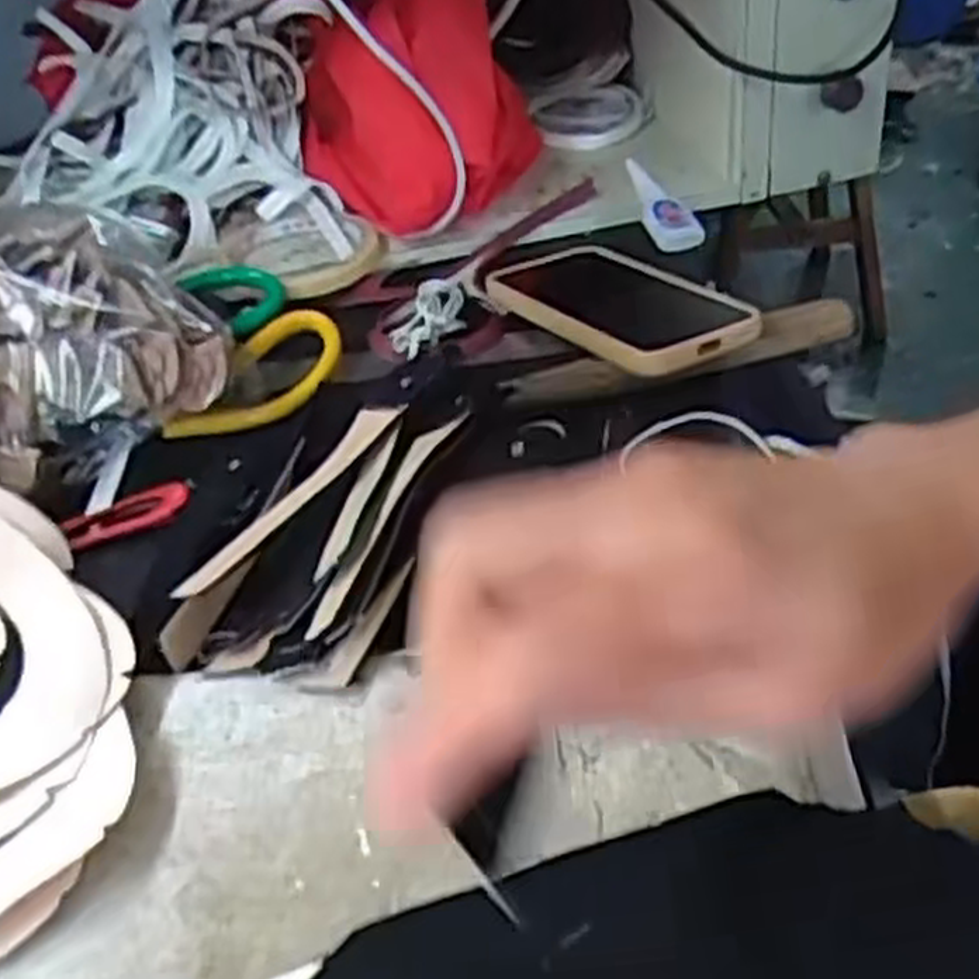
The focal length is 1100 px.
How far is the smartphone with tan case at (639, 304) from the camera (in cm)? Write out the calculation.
Edge pixels: (508, 262), (730, 355)
Real span ~ 13.1 cm
Span in pixels = sqrt((730 - 508)**2 + (355 - 262)**2) = 241 px
Depth = focal length * real span / span in pixels = 1100 * 13.1 / 241 = 59.8 cm
